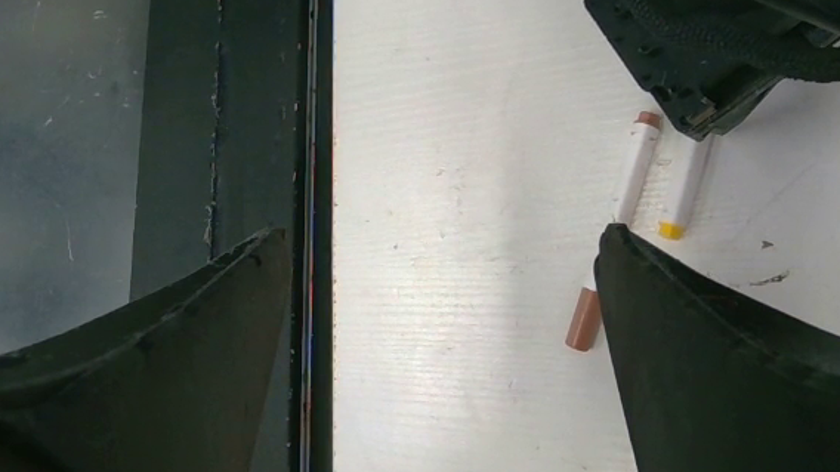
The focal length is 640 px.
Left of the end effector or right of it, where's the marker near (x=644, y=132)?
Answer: The marker near (x=644, y=132)? right.
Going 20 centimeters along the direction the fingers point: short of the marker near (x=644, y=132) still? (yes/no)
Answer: no
